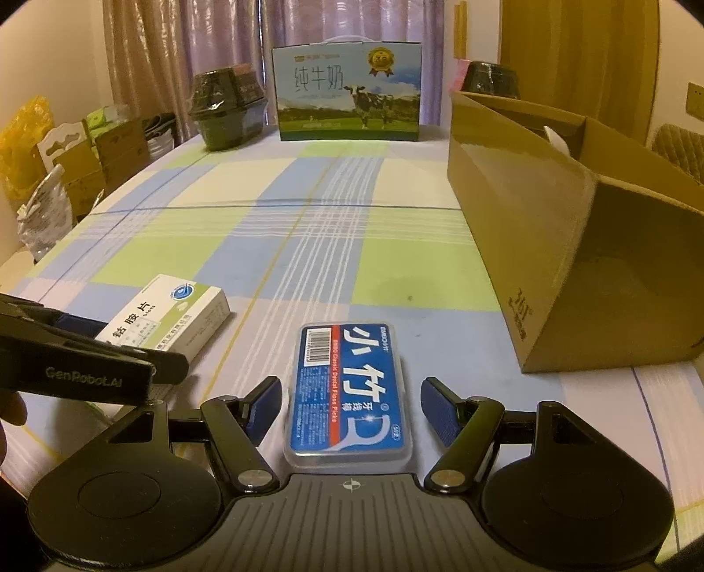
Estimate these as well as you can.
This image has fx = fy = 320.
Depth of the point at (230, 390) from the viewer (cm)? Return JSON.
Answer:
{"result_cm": 18.4}
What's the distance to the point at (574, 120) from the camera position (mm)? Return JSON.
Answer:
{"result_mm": 324}
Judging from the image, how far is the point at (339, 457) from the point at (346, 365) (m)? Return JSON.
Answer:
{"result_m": 0.041}
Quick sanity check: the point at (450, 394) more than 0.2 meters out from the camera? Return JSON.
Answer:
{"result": false}
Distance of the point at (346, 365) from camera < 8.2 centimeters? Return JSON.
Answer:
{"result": false}
